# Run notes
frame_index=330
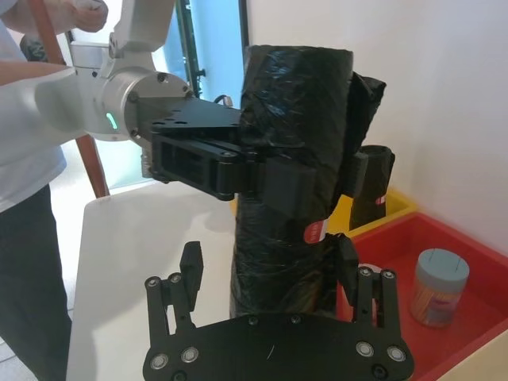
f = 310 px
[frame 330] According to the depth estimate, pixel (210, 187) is 12.4 cm from the camera.
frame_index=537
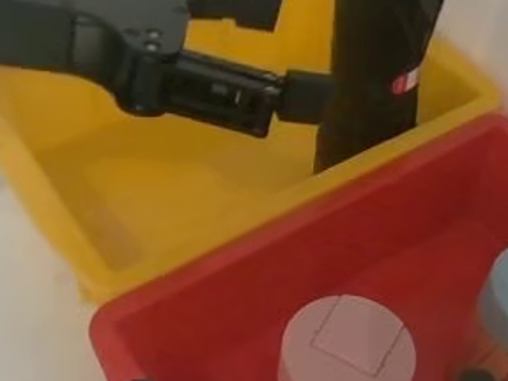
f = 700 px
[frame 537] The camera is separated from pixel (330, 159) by 38.1 cm.
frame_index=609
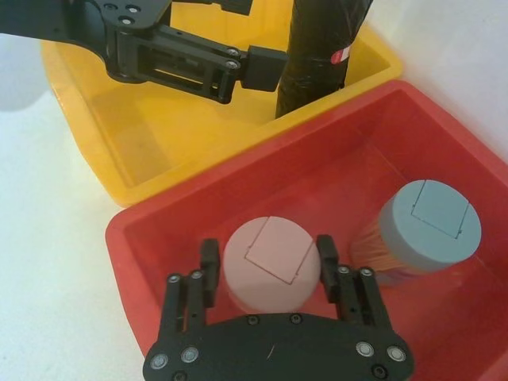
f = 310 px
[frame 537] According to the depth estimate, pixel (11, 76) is 39.2 cm from the camera.
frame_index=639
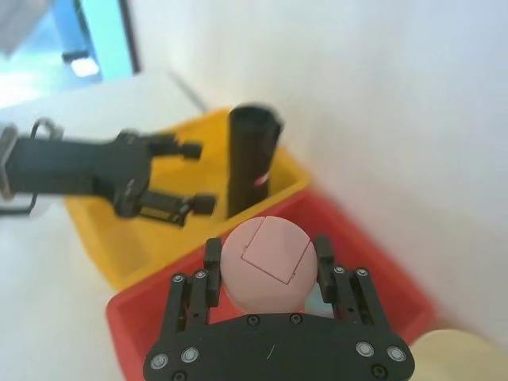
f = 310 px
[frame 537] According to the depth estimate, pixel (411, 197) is 35.1 cm from the camera.
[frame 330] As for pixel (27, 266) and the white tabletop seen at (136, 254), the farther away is pixel (27, 266).
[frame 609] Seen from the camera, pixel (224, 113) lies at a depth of 29.9 cm.
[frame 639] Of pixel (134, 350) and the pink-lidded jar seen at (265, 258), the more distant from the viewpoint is pixel (134, 350).
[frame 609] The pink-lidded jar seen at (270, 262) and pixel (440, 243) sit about 9.1 cm from each other.
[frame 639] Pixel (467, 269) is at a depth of 26.5 cm.
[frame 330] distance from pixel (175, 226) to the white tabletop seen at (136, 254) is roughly 8.7 cm
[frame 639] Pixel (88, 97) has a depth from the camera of 56.0 cm.
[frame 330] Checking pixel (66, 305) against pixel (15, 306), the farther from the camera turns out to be pixel (66, 305).
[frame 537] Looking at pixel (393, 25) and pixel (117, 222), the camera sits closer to pixel (393, 25).
